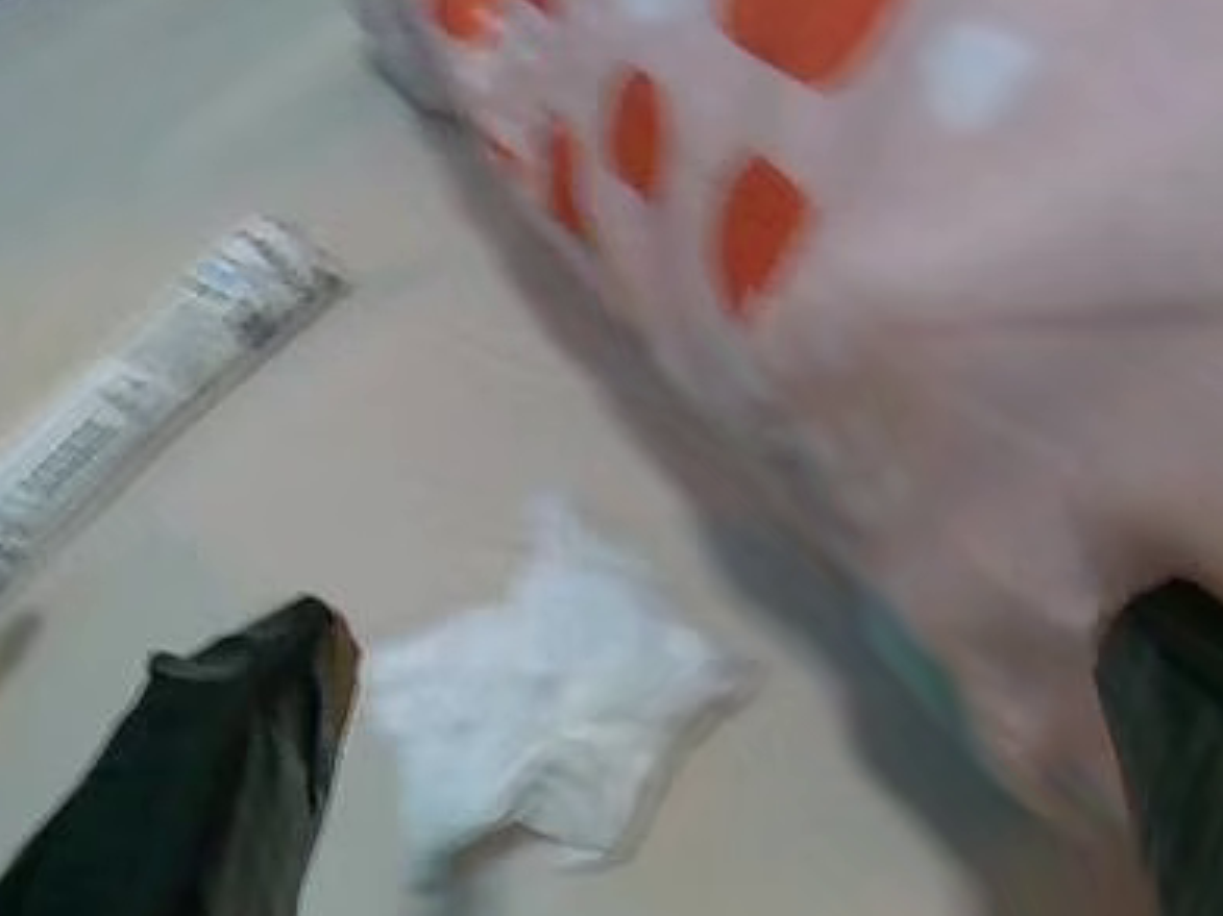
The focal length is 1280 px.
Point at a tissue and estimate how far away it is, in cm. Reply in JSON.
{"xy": [533, 698], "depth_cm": 19.7}
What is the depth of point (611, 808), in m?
0.183
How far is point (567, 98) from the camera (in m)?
0.202
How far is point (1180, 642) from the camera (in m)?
0.093
